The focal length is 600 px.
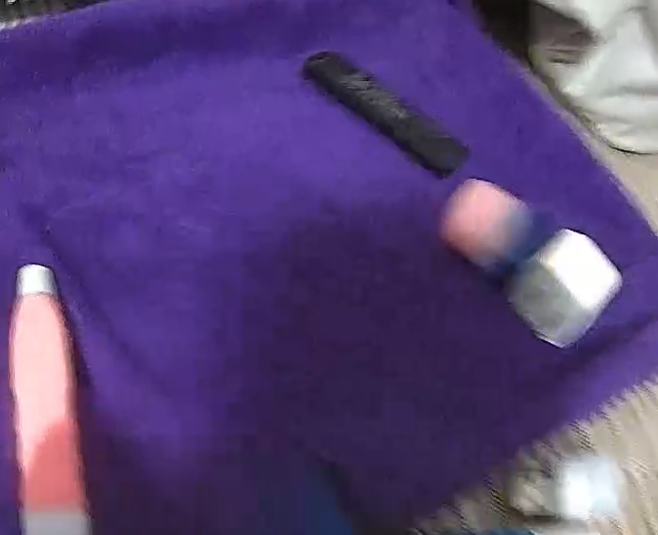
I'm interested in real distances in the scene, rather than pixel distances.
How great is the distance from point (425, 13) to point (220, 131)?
13.0 cm

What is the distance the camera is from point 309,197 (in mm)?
223

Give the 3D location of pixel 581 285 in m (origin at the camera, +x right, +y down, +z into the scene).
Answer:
(0.093, 0.005, 0.205)

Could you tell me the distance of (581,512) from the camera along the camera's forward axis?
0.17 meters

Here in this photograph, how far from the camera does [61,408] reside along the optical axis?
0.465 feet

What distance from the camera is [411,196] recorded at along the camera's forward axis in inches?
9.36

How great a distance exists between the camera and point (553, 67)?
31.4cm

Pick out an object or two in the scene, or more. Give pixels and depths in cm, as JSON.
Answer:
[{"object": "purple towel", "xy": [227, 185], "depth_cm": 21.6}, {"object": "white plug adapter", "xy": [562, 288], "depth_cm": 20.4}, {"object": "pink tube", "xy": [45, 408], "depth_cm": 14.0}, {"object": "pink-and-blue eraser", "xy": [485, 220], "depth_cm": 21.9}, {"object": "black bar", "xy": [382, 110], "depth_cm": 25.2}]

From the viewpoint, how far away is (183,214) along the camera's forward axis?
7.99 inches

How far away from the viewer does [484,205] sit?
0.22 metres

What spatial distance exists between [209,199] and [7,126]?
8.6cm

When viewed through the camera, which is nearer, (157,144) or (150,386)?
(150,386)

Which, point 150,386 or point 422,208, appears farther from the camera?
point 422,208

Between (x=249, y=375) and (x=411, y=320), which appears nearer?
(x=249, y=375)

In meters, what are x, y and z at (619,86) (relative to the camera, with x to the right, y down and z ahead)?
(0.167, -0.098, 0.294)

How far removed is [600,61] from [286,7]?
0.17 metres

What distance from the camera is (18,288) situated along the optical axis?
16.8 cm

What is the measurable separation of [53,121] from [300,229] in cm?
10.5
